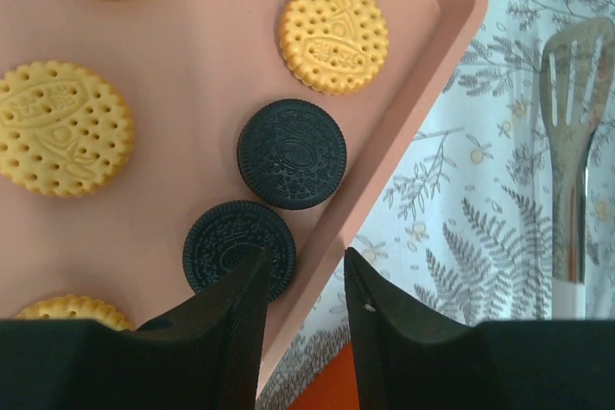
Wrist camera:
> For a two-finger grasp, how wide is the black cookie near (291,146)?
Close to 4.3 cm.
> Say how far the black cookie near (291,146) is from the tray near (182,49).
That's roughly 5.8 cm.
